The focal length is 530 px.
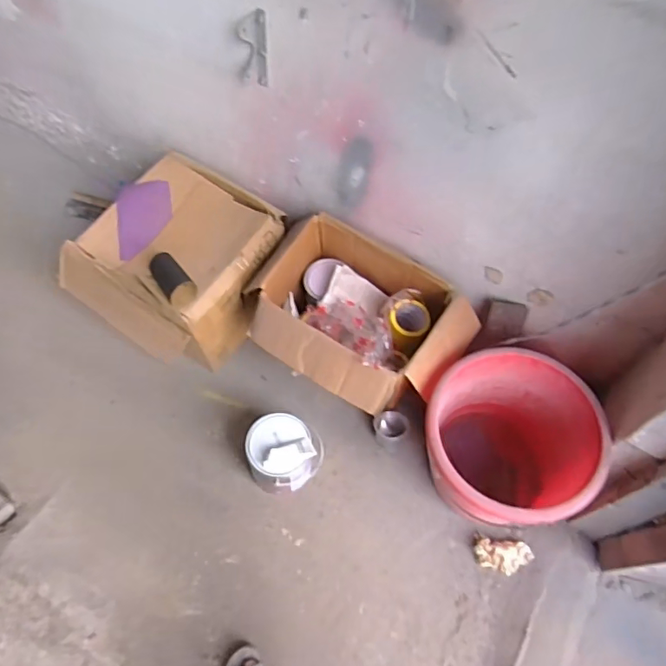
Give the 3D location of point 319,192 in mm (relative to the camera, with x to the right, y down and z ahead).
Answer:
(-34, -357, 1340)

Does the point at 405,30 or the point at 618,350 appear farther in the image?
the point at 618,350

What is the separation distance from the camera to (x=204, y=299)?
1.26m

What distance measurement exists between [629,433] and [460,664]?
0.65 m

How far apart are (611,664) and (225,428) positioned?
3.686 feet

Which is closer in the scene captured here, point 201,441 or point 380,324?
point 380,324

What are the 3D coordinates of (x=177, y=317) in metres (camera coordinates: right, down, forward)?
(-0.367, -0.036, 1.241)

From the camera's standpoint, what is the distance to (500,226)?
3.742 feet

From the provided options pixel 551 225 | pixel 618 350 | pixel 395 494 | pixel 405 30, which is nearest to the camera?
pixel 405 30

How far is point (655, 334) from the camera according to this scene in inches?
43.88

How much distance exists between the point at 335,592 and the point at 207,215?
1017 millimetres

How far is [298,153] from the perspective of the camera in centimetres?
130.6

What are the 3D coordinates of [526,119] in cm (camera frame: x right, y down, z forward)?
(33.4, -36.9, 90.7)

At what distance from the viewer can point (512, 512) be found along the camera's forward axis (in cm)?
105.2

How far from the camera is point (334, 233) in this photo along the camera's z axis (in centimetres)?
139.0

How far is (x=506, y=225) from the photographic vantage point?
1.13 m

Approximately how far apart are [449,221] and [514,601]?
0.91 meters

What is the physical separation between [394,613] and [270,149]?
46.62 inches

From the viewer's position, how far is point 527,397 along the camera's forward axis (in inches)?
52.42

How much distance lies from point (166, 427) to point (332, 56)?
1011 millimetres

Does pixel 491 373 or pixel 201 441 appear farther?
pixel 201 441

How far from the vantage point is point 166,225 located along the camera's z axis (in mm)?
1441

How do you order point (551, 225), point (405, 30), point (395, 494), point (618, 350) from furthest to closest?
point (395, 494) → point (618, 350) → point (551, 225) → point (405, 30)
